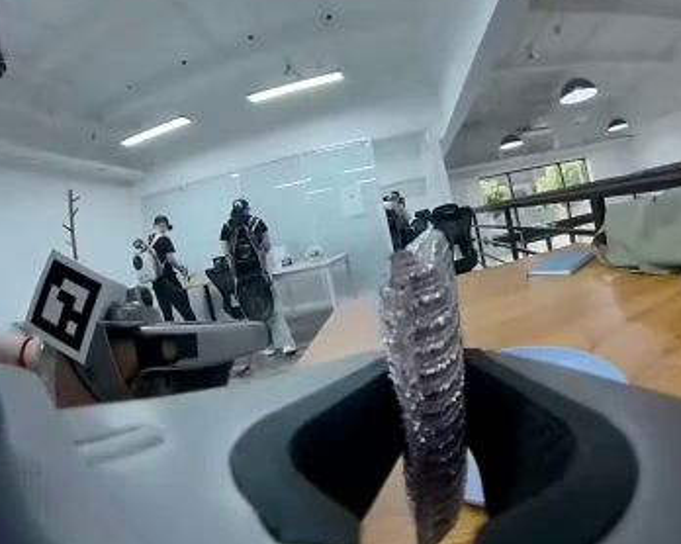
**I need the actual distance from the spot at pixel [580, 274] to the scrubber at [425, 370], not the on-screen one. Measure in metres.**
0.79 m

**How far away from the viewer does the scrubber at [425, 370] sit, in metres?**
0.08 m

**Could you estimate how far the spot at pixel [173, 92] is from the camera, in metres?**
4.10 m

